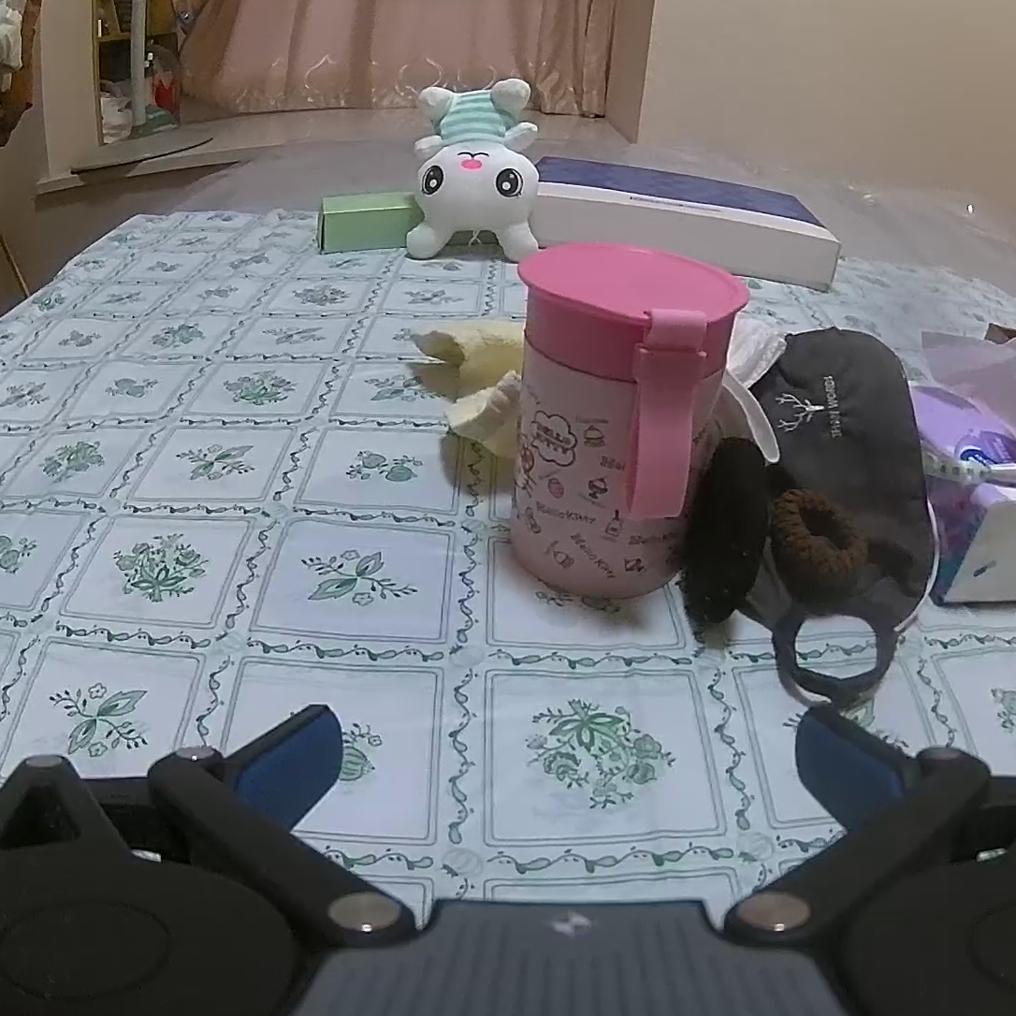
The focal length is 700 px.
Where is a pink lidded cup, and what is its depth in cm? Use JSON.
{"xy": [618, 419], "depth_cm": 26.0}
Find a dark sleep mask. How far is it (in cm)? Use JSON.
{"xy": [848, 457], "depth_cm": 33.3}
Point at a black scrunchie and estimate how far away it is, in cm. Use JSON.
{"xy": [721, 541], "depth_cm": 28.6}
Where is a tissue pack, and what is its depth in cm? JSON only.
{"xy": [1007, 503], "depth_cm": 28.6}
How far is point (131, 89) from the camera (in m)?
1.22
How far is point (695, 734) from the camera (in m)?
0.26
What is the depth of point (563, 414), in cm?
26.9
